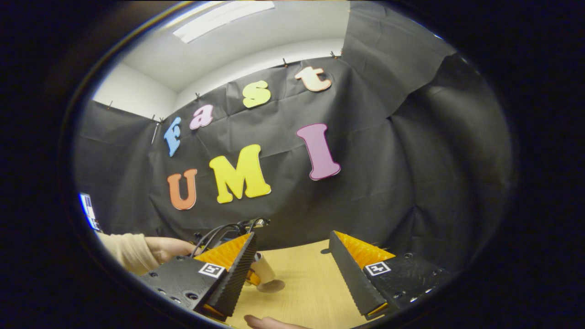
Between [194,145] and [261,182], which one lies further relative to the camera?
[194,145]

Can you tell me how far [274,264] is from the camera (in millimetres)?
509

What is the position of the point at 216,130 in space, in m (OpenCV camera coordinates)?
(-0.530, -0.293, 0.877)

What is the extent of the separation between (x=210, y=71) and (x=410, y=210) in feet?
9.56

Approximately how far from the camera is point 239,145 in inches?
32.13

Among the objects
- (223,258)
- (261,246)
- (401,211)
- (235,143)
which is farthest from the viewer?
(235,143)

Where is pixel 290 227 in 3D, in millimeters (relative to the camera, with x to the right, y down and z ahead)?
(-19, 338, 693)

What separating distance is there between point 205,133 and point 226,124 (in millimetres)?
176

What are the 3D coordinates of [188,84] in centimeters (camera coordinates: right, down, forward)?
(-184.0, -164.4, 162.3)

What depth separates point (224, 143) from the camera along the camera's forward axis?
0.84m

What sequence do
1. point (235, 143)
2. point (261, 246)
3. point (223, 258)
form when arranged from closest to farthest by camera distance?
point (223, 258) < point (261, 246) < point (235, 143)

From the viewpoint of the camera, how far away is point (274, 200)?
2.347 feet

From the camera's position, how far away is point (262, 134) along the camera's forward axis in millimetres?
806

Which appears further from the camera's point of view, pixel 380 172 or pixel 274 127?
pixel 274 127

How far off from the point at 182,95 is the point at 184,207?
2.12 m

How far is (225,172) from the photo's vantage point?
79.7cm

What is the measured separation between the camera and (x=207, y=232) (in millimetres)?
727

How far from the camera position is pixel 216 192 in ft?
2.58

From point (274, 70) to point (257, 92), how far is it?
0.31m

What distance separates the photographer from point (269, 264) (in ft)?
1.69

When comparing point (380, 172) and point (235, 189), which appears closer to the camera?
point (380, 172)

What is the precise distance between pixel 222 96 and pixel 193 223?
42.62 inches

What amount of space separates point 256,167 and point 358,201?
0.55 meters
